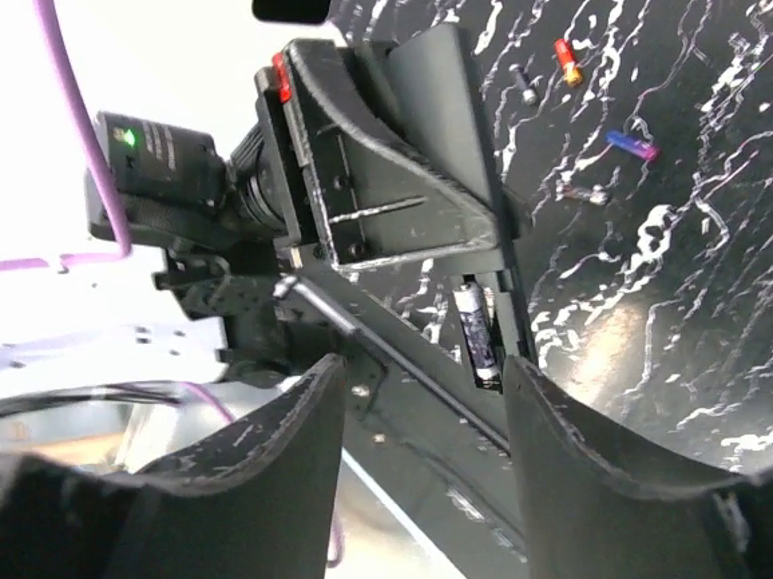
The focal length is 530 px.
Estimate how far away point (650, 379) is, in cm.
39.5
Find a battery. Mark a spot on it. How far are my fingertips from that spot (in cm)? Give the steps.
Where the fingertips would meet: at (426, 369), depth ~ 14.9 cm
Battery: at (468, 294), depth ~ 21.5 cm
Ahead = object depth - fingertip depth = 21.5 - 14.9 = 6.6 cm
Right of the fingertips ~ 1.6 cm
Down from the fingertips ~ -2.2 cm
Total distance = sqrt(ahead**2 + right**2 + down**2) = sqrt(6.6**2 + 1.6**2 + (-2.2)**2) = 7.1 cm
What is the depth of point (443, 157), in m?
0.204
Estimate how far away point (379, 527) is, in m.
0.543
